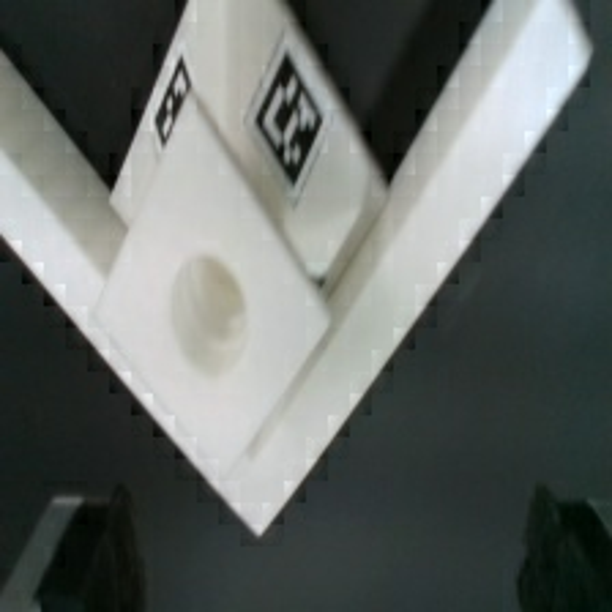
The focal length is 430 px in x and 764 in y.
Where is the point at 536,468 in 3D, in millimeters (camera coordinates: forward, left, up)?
(222, -116, -48)

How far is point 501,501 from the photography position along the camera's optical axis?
229 millimetres

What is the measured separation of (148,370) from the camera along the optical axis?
147 mm

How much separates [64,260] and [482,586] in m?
0.233

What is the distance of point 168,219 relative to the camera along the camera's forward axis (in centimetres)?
13.0

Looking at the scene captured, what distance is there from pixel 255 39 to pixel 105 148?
0.263 ft

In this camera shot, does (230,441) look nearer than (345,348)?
Yes

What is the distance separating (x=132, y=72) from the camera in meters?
0.182

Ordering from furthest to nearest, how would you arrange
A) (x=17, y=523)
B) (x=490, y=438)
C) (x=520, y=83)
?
(x=17, y=523)
(x=490, y=438)
(x=520, y=83)

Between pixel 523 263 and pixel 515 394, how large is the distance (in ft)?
0.132

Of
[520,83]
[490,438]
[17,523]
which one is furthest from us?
[17,523]

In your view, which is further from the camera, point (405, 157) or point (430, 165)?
point (405, 157)

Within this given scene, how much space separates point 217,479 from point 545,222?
6.21 inches

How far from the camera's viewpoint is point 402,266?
0.533 feet

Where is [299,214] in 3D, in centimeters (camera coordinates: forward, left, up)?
(16.7, 0.4, 1.9)

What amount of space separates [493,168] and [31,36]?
186 millimetres

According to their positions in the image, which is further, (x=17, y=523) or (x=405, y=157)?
(x=17, y=523)

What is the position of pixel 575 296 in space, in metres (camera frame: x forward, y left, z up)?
(0.193, -0.118, 0.001)

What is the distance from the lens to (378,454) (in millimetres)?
228

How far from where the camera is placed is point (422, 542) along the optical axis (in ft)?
0.794

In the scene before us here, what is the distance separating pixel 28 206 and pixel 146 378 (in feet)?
0.216

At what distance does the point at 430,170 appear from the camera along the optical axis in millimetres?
157

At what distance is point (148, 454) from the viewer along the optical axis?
24.0cm
